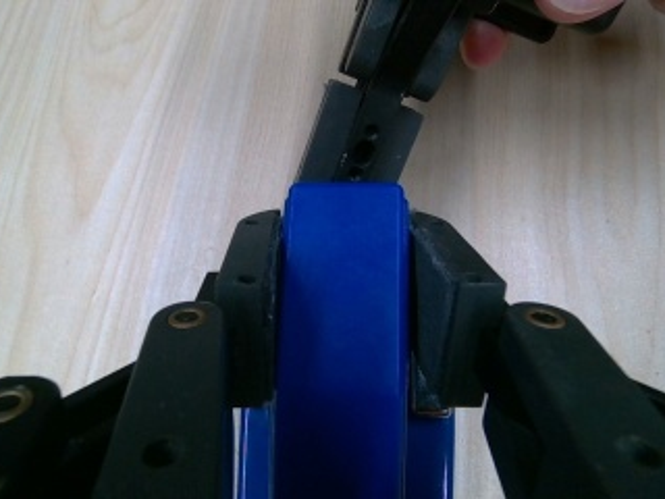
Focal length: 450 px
| the spot at 300,148 depth from viewpoint (cm) | 15.8 |
| measured depth of the blue stapler at 341,344 (cm) | 7.4 |
| straight-line distance the spot at 82,354 to the blue stapler at 341,344 (cm) | 10.7 |
| camera-nearest of the spot at 134,352 and the spot at 32,150 | spot at 134,352 |
| the spot at 167,202 camera distance (cm) | 15.6 |
| the spot at 82,354 distance from viewpoint (cm) | 14.1 |
